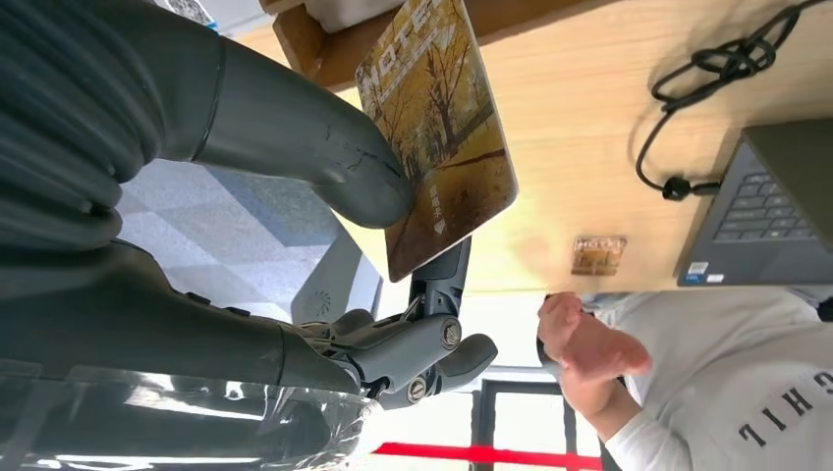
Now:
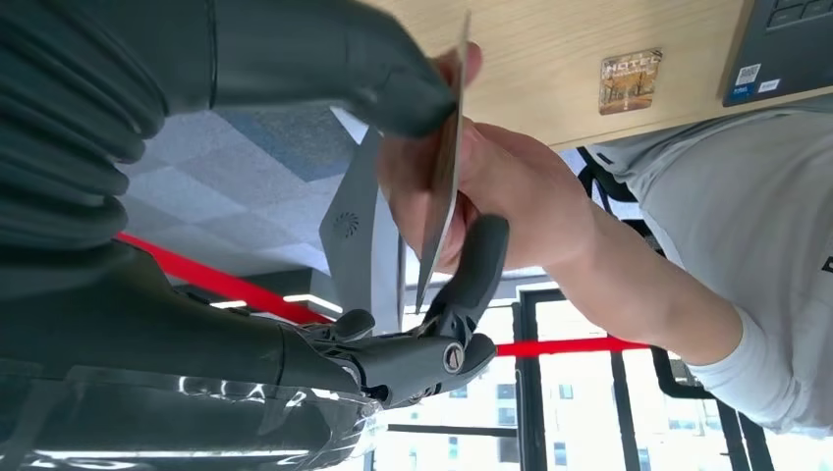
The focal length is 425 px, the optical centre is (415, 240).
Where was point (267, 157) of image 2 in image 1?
[251, 218]
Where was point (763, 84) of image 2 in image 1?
[710, 276]
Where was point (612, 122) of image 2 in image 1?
[581, 281]
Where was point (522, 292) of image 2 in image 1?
[484, 381]
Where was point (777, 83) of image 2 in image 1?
[722, 278]
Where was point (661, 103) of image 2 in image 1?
[624, 274]
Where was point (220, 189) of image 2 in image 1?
[197, 241]
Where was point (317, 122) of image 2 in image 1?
[307, 195]
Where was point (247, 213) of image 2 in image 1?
[219, 266]
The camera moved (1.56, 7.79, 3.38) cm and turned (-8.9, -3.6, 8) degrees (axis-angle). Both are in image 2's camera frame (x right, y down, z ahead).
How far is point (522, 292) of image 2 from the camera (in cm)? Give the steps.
Same point in image 1: (484, 381)
Lens distortion: small
With the camera's turn undone = (484, 381) rotated by (8.9, 3.6, -8) degrees = (523, 300)
Shift in y = 300 - 292 = 8 px, too small to triangulate
Depth ~ 377.1 cm
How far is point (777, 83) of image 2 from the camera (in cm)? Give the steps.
Same point in image 1: (722, 278)
Lens distortion: small
With the camera's turn undone = (722, 278) rotated by (8.9, 3.6, -8) degrees = (764, 165)
Shift in y = 165 - 83 = 82 px
Pixels from centre = 165 - 240 = -75 px
Depth = (focal length * move down - pixels from centre * move ahead) / shift = (425 * 7.79 - (-75) * 3.38) / 82 = (3310.75 - (-253.5)) / 82 = 3564.25 / 82 = 43.5 cm
